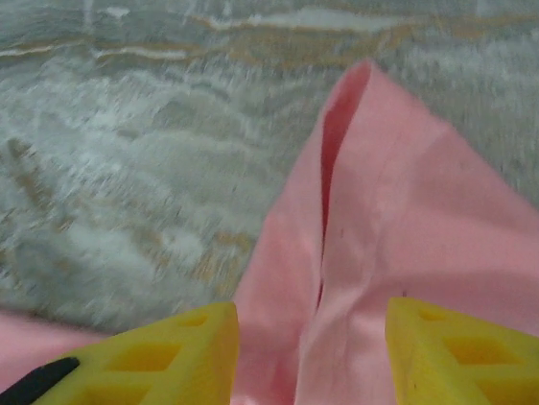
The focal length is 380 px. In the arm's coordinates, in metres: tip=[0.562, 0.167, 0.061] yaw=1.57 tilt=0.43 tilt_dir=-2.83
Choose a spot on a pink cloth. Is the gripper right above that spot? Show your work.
Pink cloth: at (388, 208)
Spot straight below the gripper: (322, 286)
Gap right in the image: about 0.021 m
Gap up in the image: about 0.023 m
Image right, in the arm's axes = (cos(yaw), sin(yaw)) = (cos(1.57), sin(1.57)) = (0.001, 1.000)
Image up, in the arm's axes = (-sin(yaw), cos(yaw)) = (-1.000, 0.001)
Move = gap right * image right + gap up * image up = 0.021 * (0.001, 1.000) + 0.023 * (-1.000, 0.001) = (-0.023, 0.021) m
Goal = tip + move = (0.562, 0.167) + (-0.023, 0.021) = (0.539, 0.188) m
Distance to move = sqrt((-0.023)^2 + 0.021^2) = 0.031 m
Lined up (within 0.02 m)? 0.031 >= 0.02, so no
